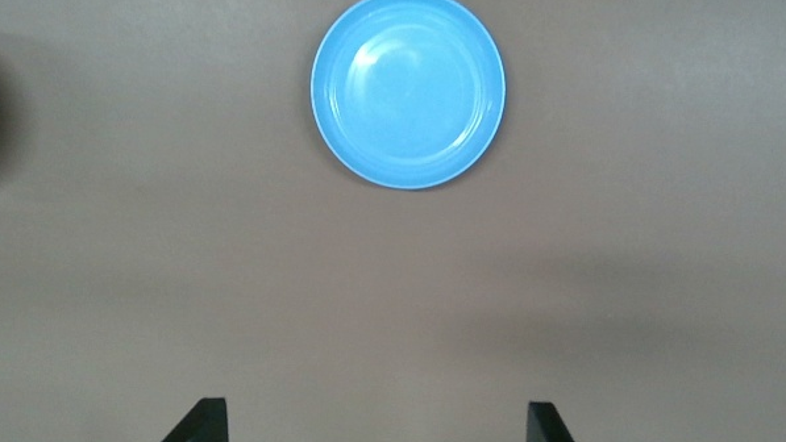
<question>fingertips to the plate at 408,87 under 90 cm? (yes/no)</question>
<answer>Yes</answer>
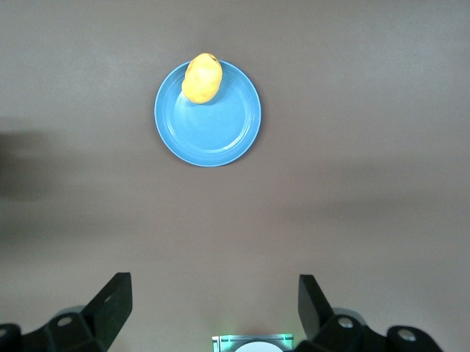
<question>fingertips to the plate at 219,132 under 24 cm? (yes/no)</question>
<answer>No</answer>
